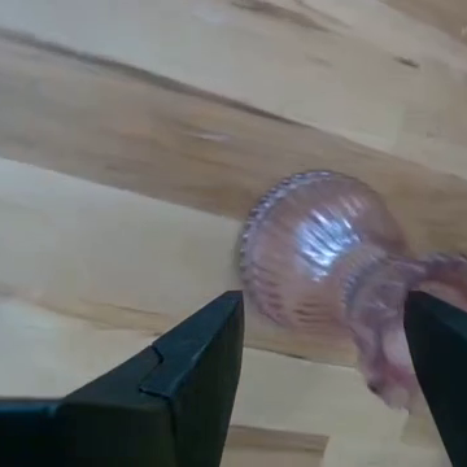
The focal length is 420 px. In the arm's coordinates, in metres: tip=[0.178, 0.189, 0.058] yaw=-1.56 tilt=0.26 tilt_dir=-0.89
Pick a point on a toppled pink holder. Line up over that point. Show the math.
Toppled pink holder: at (331, 271)
Where the gripper would land: (287, 250)
Gap right in the image ≈ 0.018 m
Gap up in the image ≈ -0.008 m
Image right, in the arm's axes = (cos(yaw), sin(yaw)) = (cos(-1.56), sin(-1.56)) = (0.011, -1.000)
Image up, in the arm's axes = (-sin(yaw), cos(yaw)) = (1.000, 0.011)
Move = gap right × image right + gap up × image up = 0.018 × (0.011, -1.000) + (-0.008) × (1.000, 0.011) = (-0.008, -0.018) m
New position = tip + move = (0.178, 0.189) + (-0.008, -0.018) = (0.170, 0.171) m
Length of the move = √((-0.008)² + (-0.018)²) = 0.01970 m
Lined up to begin with (within 0.02 m)? 0.01970 < 0.02, so yes
